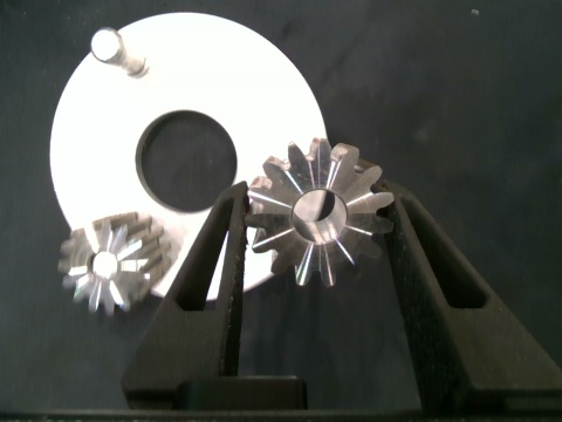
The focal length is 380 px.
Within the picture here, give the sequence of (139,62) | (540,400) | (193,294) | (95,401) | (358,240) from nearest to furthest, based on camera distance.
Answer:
(540,400)
(193,294)
(358,240)
(139,62)
(95,401)

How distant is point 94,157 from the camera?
0.604 feet

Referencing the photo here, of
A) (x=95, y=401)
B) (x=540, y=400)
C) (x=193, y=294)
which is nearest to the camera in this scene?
(x=540, y=400)

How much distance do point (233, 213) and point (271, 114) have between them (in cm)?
9.0

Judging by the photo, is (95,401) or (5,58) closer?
(5,58)

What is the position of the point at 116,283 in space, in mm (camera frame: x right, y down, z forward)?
(-72, 31, 165)

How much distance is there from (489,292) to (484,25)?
0.489ft

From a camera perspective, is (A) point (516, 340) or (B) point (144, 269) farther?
(B) point (144, 269)

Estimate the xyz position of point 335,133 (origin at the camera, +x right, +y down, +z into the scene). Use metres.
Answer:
(0.026, -0.038, 0.184)

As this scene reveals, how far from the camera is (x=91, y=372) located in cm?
20.9

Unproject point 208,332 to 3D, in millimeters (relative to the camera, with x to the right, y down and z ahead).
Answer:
(-14, 23, 71)

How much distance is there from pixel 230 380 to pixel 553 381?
0.173 ft

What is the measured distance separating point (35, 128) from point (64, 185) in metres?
0.036

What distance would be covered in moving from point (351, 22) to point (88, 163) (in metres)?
0.143

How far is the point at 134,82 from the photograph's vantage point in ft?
0.589

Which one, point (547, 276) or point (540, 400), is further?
point (547, 276)

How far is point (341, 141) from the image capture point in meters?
0.184

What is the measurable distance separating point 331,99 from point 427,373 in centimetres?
13.4

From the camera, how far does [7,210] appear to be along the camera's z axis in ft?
0.654

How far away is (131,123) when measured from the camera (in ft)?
0.597

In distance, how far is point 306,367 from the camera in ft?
0.658

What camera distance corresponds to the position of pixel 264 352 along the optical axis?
0.659 feet

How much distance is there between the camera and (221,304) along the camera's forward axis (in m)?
0.076
